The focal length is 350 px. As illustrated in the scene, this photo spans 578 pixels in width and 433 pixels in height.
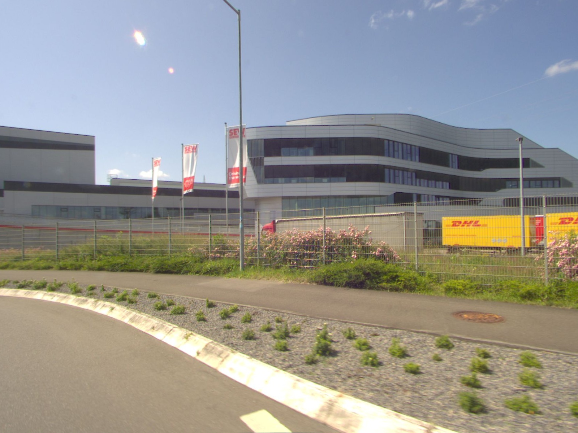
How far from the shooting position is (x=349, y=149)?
183ft

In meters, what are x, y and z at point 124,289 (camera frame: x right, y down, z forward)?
(-3.87, 1.65, 8.20)

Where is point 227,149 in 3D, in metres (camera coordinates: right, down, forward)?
(-4.27, -4.49, 24.63)

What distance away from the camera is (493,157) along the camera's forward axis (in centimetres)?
7517

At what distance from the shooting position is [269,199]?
57.4 metres

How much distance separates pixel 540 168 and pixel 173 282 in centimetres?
8695

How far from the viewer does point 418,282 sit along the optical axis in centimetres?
816

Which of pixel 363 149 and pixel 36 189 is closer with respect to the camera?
pixel 363 149

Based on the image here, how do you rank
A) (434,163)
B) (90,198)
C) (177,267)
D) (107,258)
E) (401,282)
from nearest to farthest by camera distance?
(401,282), (177,267), (107,258), (434,163), (90,198)

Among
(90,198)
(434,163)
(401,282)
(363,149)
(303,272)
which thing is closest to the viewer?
(401,282)

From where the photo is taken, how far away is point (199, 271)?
39.1 feet

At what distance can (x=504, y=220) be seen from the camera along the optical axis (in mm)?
34402

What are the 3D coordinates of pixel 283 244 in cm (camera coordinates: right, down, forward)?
(-17, 84, 1097)

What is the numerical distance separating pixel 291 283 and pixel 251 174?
47.1 meters

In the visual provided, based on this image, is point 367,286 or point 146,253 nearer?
point 367,286

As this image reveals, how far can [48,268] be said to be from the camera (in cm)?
1552

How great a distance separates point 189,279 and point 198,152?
20.7 m

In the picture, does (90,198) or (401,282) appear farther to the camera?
(90,198)

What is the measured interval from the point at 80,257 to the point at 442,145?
65.7m

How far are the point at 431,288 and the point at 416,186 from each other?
5767 cm

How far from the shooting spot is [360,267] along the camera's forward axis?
8.57 metres

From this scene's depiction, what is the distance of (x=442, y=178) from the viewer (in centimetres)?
6733

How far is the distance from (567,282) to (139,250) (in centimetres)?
1408
